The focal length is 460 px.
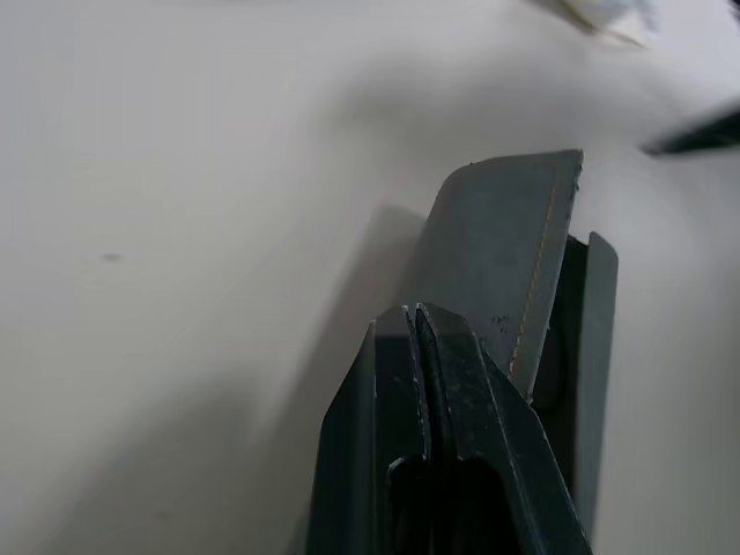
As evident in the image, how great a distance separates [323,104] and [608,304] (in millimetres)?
141

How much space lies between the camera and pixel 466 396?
64mm

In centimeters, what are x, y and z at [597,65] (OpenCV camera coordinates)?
(14.2, -13.4, 28.3)

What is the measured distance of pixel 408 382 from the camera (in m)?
0.067

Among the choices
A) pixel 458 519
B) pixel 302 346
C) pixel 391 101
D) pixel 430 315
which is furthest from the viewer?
pixel 391 101

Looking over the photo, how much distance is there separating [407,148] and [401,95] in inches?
1.37

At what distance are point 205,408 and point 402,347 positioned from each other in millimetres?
78

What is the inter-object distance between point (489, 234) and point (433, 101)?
12.2 cm

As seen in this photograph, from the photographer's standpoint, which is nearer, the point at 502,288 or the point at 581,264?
the point at 502,288

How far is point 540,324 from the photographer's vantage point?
0.336 feet

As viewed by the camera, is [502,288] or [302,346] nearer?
[502,288]

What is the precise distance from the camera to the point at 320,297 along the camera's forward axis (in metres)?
0.156

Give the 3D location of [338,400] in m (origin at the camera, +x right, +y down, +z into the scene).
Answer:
(-0.005, 0.018, 0.067)

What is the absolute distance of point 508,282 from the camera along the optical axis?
11.2cm

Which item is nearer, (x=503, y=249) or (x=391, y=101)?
(x=503, y=249)

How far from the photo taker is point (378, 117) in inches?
8.11

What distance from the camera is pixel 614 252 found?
0.157 m

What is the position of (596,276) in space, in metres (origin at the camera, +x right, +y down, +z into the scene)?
(0.073, -0.001, 0.147)

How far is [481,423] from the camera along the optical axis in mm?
60

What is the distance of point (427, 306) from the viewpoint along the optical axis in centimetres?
8.7

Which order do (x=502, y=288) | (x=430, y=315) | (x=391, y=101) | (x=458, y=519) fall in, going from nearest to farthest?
(x=458, y=519) → (x=430, y=315) → (x=502, y=288) → (x=391, y=101)
